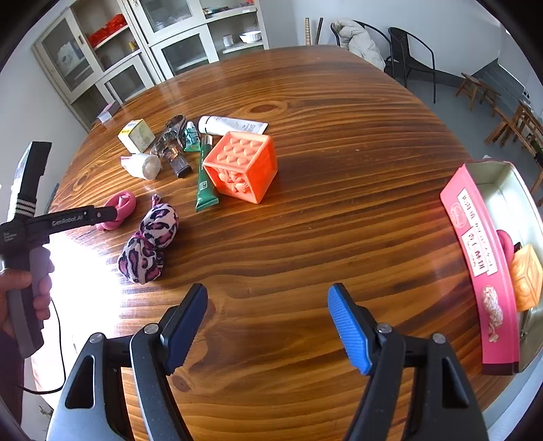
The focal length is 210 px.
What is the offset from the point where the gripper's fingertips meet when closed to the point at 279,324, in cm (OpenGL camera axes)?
(0.9, -4.3, -3.6)

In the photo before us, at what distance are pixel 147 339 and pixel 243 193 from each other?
17.2cm

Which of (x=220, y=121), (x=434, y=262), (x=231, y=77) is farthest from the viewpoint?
(x=231, y=77)

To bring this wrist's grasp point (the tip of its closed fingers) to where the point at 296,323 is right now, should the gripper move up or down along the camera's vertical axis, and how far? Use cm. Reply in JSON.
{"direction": "down", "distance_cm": 4.1}

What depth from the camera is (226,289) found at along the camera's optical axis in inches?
7.32

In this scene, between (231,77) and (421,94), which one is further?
(421,94)

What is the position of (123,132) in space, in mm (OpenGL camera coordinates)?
(-262, 181, -284)

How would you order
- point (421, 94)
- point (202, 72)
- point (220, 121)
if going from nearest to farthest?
point (220, 121) < point (202, 72) < point (421, 94)

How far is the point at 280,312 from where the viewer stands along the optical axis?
0.170m

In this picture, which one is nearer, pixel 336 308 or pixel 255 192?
pixel 336 308

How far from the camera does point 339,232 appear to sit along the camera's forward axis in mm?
193

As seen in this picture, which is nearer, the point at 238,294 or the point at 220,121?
the point at 238,294

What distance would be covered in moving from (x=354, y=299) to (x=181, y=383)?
0.182m

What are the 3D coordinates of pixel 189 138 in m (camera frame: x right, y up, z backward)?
(-0.118, 0.140, -0.280)

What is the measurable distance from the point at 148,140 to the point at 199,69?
1.295ft

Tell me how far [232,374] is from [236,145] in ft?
0.718

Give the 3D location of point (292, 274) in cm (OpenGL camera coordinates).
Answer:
(2.3, -3.8, -18.3)

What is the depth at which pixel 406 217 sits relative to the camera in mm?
186

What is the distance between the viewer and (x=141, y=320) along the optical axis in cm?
18.4

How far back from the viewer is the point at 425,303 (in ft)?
0.479

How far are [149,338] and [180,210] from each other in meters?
0.193

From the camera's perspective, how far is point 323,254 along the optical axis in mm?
186

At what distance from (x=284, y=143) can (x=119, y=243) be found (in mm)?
262

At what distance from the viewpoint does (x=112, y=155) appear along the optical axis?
354mm

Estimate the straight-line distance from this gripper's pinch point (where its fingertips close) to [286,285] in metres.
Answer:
0.054

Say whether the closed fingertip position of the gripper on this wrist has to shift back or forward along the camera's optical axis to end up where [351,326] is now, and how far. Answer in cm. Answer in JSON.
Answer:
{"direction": "back", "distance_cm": 4.8}

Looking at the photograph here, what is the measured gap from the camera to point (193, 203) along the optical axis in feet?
0.780
